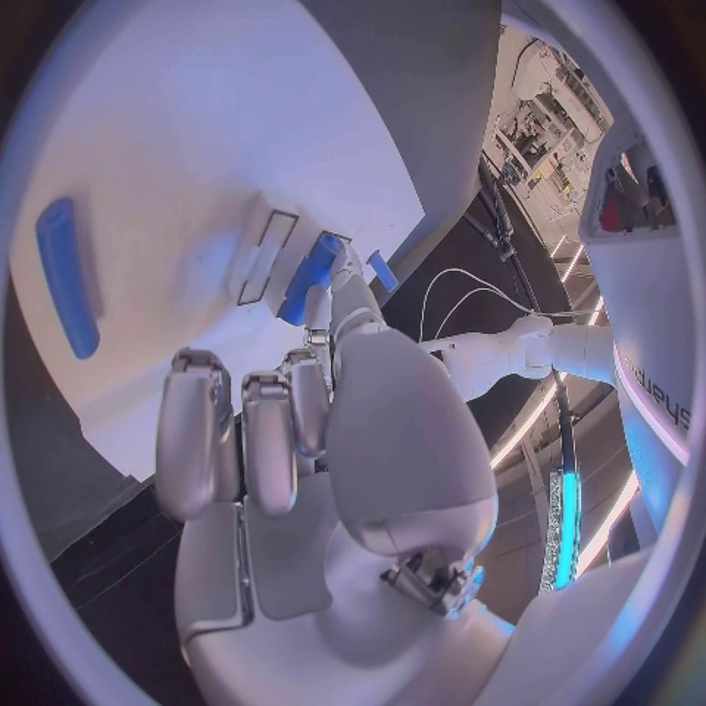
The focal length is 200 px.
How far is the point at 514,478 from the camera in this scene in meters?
2.002

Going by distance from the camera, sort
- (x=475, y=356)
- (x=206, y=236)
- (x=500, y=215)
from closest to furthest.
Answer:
(x=206, y=236)
(x=475, y=356)
(x=500, y=215)

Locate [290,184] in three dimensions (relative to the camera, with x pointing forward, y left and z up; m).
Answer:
(0.088, 0.029, 0.071)

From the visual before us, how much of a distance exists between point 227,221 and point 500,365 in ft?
1.533

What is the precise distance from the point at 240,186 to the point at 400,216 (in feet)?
0.685

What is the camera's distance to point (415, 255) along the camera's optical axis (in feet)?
1.581

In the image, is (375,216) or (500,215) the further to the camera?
(500,215)

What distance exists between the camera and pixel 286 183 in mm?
85

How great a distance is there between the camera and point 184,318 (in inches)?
3.77

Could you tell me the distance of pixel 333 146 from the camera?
86mm

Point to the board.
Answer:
(191,134)

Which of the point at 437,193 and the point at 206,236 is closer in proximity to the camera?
the point at 206,236

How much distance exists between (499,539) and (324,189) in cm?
333.0

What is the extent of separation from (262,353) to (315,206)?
0.520 ft

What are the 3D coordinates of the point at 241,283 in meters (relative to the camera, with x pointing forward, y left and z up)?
(0.103, 0.060, 0.032)

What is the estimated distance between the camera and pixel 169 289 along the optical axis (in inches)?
2.93

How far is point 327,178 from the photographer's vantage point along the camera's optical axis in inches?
4.02

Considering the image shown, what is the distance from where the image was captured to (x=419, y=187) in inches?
7.74
